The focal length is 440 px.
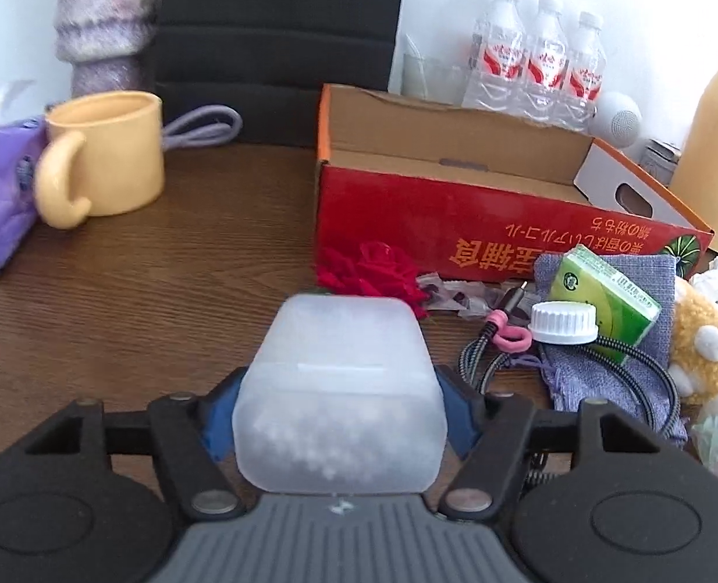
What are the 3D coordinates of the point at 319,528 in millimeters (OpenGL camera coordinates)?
(-5, -34, -56)

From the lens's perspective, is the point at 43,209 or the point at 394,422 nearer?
the point at 394,422

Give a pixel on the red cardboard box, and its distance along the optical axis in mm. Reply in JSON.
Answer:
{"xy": [491, 228], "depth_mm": 260}

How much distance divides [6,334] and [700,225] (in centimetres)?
51.6

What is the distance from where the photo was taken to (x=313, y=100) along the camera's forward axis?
1.388 ft

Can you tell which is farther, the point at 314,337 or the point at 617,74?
the point at 617,74

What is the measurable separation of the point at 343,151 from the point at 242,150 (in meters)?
0.106

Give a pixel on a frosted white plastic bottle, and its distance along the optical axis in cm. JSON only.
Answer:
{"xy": [340, 391], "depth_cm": 10.8}

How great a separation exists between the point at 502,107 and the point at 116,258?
0.463m

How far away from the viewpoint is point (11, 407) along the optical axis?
15.2 cm

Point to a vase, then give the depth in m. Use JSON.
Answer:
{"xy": [105, 18], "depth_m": 0.340}

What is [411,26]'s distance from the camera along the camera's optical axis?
0.474 m

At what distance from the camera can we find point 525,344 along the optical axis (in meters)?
0.219

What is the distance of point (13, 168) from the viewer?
0.219 m

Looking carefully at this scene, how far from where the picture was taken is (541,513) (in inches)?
2.19

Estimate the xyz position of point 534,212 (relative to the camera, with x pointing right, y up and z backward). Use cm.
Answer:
(11.0, 4.9, -25.4)

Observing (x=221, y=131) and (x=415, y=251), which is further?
(x=221, y=131)

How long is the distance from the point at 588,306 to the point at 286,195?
0.807 ft

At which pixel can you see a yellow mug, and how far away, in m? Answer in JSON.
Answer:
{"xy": [113, 158], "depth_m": 0.266}

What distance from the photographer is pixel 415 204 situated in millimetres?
246

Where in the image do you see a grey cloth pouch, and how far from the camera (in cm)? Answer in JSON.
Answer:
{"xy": [580, 378], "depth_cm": 21.5}

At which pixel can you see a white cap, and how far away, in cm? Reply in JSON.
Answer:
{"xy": [561, 324], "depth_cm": 21.2}

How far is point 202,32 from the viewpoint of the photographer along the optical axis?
37.2 cm
